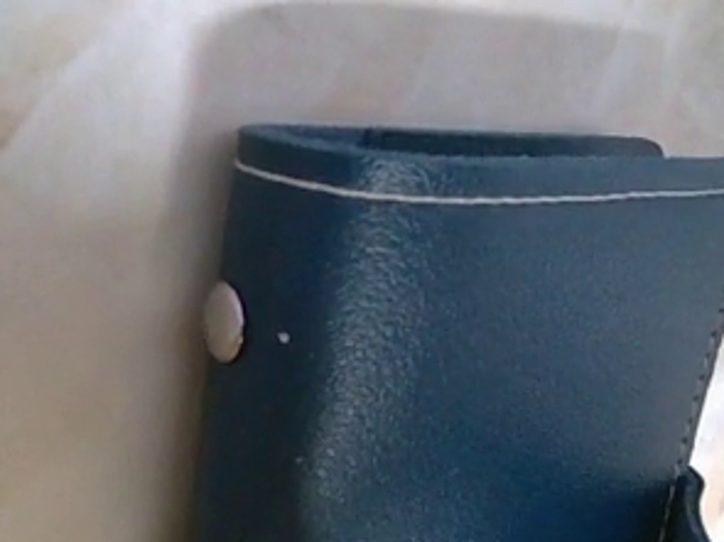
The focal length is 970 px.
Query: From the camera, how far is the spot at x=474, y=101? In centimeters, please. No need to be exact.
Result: I'd estimate 11 cm.
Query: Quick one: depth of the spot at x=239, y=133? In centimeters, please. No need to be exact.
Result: It's roughly 8 cm from the lens.
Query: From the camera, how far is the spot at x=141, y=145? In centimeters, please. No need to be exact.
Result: Estimated at 8 cm.
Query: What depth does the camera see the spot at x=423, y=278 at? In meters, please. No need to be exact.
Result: Approximately 0.08 m.
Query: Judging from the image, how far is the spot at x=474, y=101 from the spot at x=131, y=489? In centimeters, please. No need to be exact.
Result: 6 cm or so.
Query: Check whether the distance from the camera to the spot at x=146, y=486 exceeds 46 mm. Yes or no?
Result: Yes.
